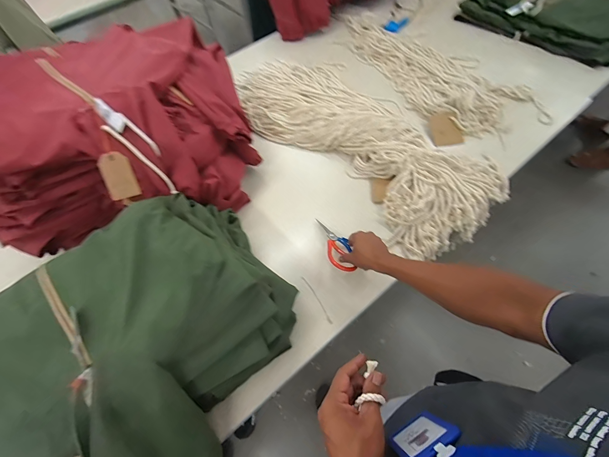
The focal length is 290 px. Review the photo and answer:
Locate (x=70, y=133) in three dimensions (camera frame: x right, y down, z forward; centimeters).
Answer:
(-48.1, -19.5, 58.9)

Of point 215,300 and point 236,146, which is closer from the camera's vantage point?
point 215,300

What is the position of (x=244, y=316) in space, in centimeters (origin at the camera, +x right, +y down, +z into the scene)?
(-10.7, 15.7, 51.5)

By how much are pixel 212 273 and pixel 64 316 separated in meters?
0.275

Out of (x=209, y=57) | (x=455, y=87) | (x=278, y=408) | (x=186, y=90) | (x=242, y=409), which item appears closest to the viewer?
(x=242, y=409)

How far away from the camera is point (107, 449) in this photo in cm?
42.3

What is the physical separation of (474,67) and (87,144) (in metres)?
1.270

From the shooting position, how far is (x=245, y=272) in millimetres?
533

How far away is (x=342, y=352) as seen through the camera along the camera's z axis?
1.296 meters

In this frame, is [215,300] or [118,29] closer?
[215,300]

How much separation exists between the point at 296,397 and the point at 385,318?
0.526m

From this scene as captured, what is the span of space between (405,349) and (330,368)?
358 millimetres

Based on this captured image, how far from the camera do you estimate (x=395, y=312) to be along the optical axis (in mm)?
1360

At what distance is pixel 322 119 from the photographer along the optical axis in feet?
3.064

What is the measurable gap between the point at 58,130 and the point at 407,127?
845mm

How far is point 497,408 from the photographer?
0.263 metres

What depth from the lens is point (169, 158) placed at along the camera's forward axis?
2.136 feet

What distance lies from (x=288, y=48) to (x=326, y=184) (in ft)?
2.426

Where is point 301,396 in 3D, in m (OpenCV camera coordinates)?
(-0.011, 0.722, 1.235)

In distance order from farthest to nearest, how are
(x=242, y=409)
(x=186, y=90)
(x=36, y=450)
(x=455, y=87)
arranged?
(x=455, y=87) > (x=186, y=90) > (x=242, y=409) > (x=36, y=450)

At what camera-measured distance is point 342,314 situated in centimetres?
65.1

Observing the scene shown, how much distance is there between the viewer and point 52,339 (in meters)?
0.490
